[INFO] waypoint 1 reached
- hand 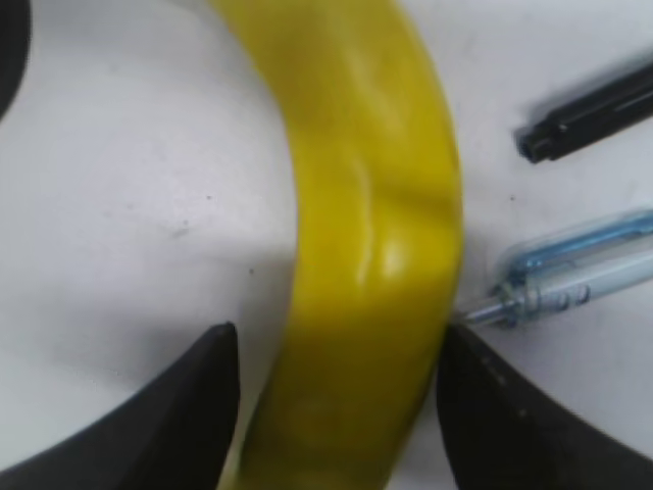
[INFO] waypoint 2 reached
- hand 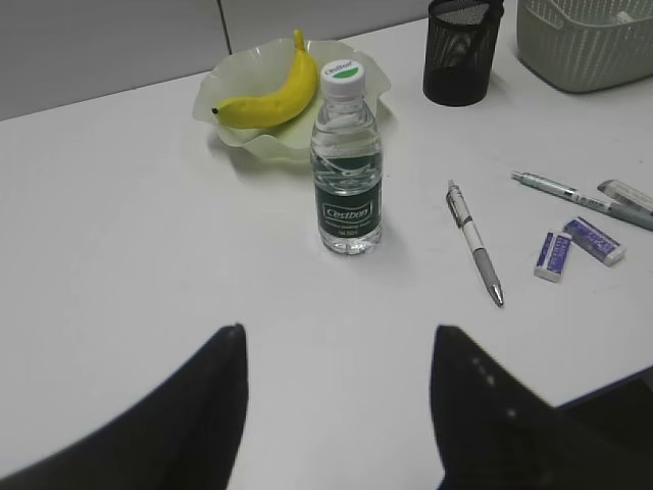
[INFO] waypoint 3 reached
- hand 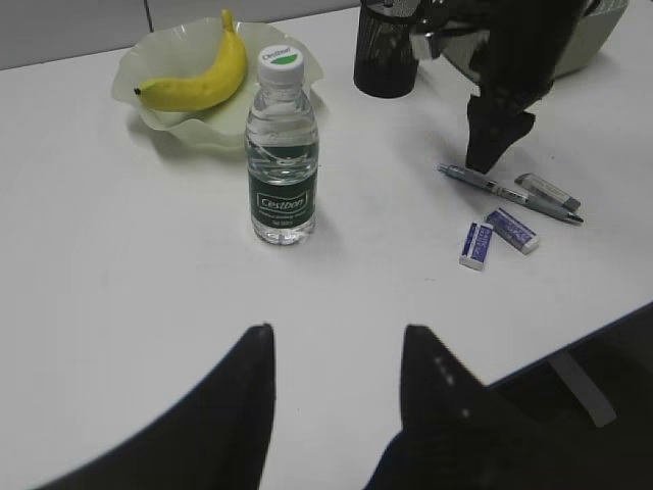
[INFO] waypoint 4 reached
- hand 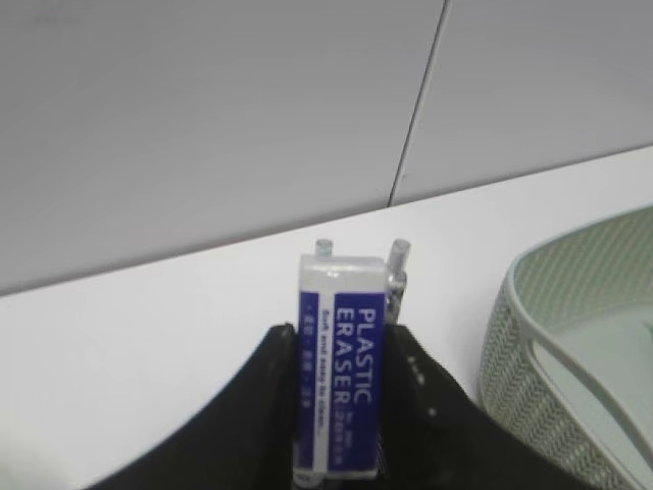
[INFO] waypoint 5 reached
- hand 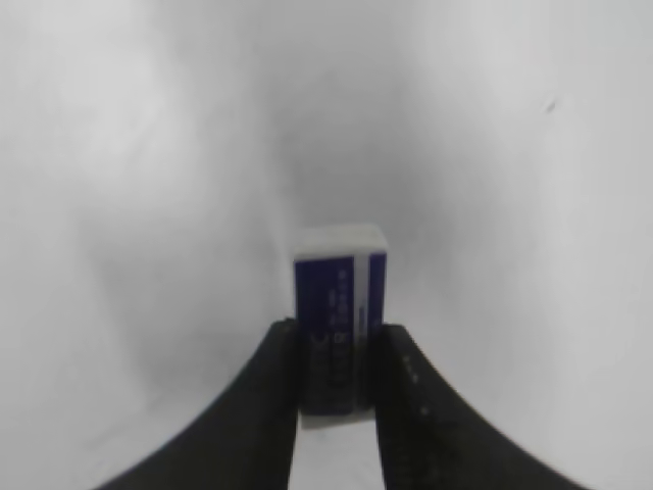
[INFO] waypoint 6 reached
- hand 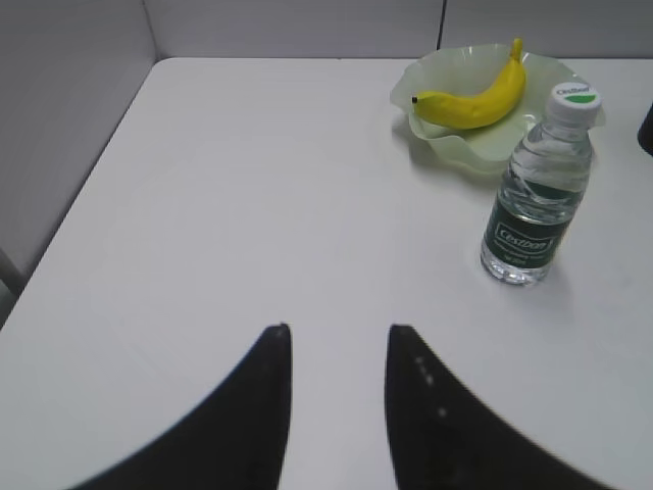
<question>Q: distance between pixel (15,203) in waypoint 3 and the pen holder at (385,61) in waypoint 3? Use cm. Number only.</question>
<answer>40.6</answer>
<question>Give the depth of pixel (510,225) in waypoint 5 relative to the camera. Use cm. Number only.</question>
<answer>16.8</answer>
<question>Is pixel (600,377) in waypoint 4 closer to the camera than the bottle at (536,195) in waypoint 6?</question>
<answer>Yes</answer>
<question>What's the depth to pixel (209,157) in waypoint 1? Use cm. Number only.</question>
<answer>13.0</answer>
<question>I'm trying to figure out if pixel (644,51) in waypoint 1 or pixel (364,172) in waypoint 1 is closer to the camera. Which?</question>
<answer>pixel (364,172) in waypoint 1</answer>
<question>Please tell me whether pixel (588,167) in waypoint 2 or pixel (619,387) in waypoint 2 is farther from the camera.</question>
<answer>pixel (588,167) in waypoint 2</answer>
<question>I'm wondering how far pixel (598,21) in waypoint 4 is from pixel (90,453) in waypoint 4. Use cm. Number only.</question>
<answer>43.4</answer>
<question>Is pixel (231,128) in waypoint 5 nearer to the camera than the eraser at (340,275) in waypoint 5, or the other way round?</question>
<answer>eraser at (340,275) in waypoint 5</answer>
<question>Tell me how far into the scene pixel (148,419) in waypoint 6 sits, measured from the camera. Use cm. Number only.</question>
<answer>36.1</answer>
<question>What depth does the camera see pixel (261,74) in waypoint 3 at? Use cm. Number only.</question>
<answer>34.0</answer>
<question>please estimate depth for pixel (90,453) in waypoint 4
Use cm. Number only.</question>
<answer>23.7</answer>
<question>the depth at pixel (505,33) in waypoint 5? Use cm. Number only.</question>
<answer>14.3</answer>
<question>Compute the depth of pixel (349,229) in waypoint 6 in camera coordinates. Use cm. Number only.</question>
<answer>48.3</answer>
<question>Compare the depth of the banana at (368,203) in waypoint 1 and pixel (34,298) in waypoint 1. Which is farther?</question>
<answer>pixel (34,298) in waypoint 1</answer>
